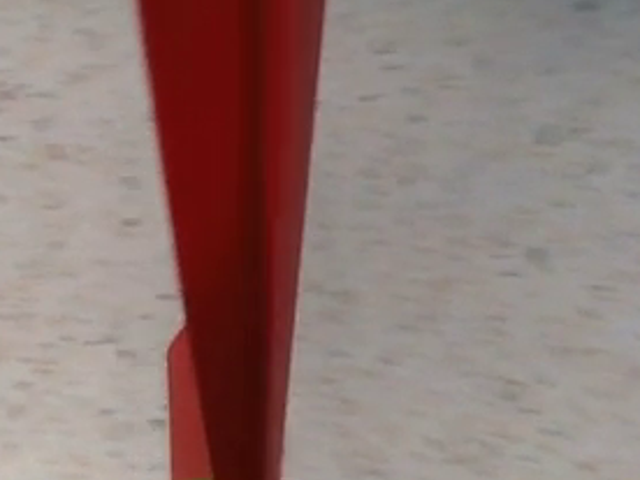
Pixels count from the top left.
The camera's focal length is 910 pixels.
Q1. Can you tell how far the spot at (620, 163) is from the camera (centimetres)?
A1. 25.0 centimetres

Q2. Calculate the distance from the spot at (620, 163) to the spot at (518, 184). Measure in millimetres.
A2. 28 millimetres

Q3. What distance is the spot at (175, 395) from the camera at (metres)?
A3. 0.245 metres

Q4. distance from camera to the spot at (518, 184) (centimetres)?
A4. 24.9 centimetres

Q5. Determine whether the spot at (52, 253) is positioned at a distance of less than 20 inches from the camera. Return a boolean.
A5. True

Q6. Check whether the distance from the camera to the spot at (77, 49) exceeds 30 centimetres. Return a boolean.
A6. False

